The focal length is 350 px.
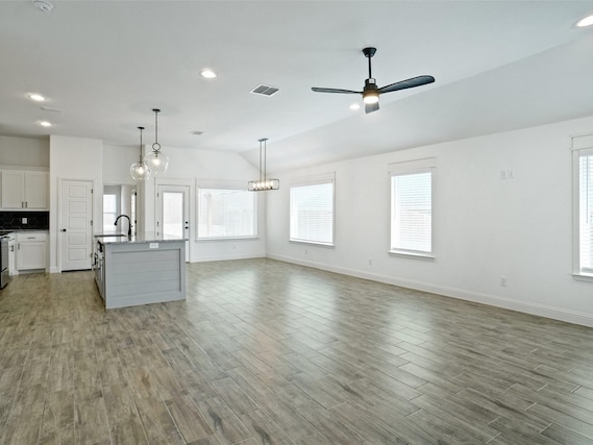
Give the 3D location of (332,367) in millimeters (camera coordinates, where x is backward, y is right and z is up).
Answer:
(-3012, 314, -1254)

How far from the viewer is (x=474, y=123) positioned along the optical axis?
16.6ft

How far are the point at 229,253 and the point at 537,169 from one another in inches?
291

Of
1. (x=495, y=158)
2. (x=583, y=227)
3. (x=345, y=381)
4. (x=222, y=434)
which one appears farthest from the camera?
(x=495, y=158)

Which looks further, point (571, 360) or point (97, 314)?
point (97, 314)

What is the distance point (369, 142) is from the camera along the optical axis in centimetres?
663

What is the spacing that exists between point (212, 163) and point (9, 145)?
444 cm

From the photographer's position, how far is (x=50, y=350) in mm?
3323

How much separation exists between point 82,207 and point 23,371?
575cm

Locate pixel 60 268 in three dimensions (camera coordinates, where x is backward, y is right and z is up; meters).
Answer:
(-7.61, -5.23, -1.02)

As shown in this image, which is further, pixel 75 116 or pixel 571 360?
pixel 75 116

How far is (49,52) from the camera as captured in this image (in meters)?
3.61

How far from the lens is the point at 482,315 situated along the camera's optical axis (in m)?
4.62

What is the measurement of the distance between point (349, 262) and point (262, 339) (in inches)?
166

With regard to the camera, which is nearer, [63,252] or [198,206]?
[63,252]

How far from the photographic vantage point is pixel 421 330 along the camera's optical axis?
398cm

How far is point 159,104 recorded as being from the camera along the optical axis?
535cm

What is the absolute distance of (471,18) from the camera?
2949 millimetres

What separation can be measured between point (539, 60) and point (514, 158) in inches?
58.6

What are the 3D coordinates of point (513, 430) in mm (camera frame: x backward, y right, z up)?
(-2158, 1331, -1282)

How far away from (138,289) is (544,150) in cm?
587

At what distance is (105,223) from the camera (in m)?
10.1

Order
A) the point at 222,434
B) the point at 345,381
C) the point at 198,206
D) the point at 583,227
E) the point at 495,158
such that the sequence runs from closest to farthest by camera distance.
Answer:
the point at 222,434 < the point at 345,381 < the point at 583,227 < the point at 495,158 < the point at 198,206
